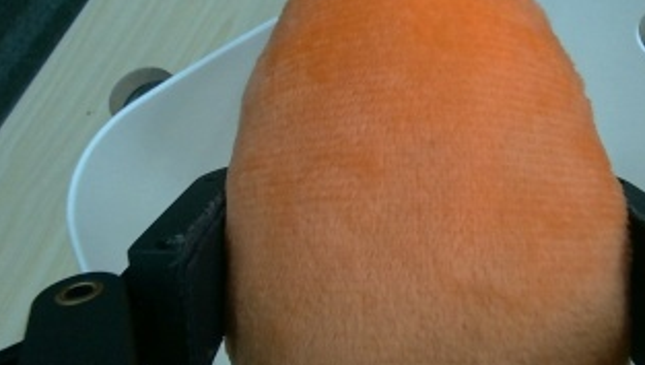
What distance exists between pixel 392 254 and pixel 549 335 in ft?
0.083

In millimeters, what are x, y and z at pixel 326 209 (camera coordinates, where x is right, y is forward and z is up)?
(1, 67, -4)

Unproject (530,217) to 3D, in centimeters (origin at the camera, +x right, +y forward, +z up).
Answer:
(3.1, 6.3, -0.5)

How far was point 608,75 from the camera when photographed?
22.4 cm

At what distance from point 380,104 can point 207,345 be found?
0.159 feet

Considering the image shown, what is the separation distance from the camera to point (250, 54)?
0.534 ft

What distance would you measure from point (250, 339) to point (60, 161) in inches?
11.68

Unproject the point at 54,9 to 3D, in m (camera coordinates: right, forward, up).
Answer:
(-0.679, 1.190, 0.443)

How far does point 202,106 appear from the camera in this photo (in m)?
0.168

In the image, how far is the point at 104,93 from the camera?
33.2 cm

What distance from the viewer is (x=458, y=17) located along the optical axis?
0.068m

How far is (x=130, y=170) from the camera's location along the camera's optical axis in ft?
0.533

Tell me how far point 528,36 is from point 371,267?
0.046m

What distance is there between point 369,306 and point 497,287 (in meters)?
0.018

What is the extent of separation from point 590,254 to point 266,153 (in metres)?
0.053

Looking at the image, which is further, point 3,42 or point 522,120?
point 3,42

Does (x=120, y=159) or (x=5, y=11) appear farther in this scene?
(x=5, y=11)

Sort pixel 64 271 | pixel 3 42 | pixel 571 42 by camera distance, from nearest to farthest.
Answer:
pixel 571 42, pixel 64 271, pixel 3 42

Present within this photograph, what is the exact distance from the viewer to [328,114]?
69 millimetres

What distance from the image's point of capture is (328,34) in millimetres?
73

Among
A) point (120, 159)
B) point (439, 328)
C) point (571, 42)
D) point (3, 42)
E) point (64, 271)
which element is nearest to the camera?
point (439, 328)

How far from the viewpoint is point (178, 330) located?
0.071m

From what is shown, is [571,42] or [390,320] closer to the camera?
[390,320]
